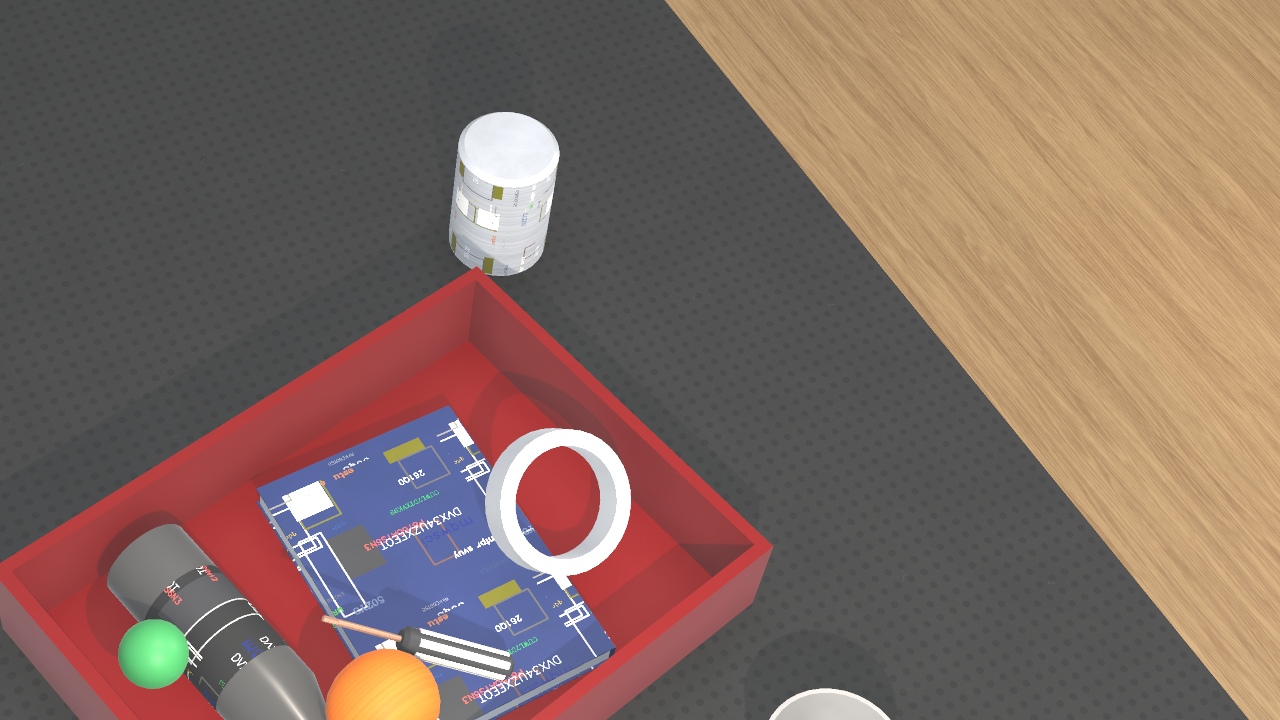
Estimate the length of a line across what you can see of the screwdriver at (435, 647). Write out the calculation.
Actual size ≈ 13.0 cm
Opposite edges: (322, 617), (513, 669)
Size in pixels = √((513 − 322)² + (669 − 617)²) = 198 px
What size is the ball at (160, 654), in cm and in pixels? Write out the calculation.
Actual size ≈ 4.2 cm
Opposite edges: (118, 654), (188, 654)
Size in pixels = 188 − 118 = 70 px
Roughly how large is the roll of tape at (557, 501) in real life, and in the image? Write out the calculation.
Actual size ≈ 9.6 cm
Opposite edges: (550, 573), (566, 429)
Size in pixels = √((566 − 550)² + (573 − 429)²) = 145 px
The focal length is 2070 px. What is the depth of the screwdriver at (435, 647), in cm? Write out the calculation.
Depth = focal length × actual size ÷ size in pixels = 2070 × 13.0 ÷ 198 = 135.9 cm
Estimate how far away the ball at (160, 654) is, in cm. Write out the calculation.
Depth = focal length × actual size ÷ size in pixels = 2070 × 4.2 ÷ 70 = 124.2 cm
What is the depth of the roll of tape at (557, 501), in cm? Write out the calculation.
Depth = focal length × actual size ÷ size in pixels = 2070 × 9.6 ÷ 145 = 137.0 cm
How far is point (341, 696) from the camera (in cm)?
125.1
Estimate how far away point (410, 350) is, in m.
1.475
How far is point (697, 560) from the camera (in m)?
1.443
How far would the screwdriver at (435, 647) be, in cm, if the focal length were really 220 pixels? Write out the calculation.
Depth = focal length × actual size ÷ size in pixels = 220 × 13.0 ÷ 198 = 14.4 cm
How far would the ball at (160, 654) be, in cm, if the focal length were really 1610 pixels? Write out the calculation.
Depth = focal length × actual size ÷ size in pixels = 1610 × 4.2 ÷ 70 = 96.6 cm
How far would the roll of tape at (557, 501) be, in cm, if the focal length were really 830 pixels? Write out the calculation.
Depth = focal length × actual size ÷ size in pixels = 830 × 9.6 ÷ 145 = 55.0 cm
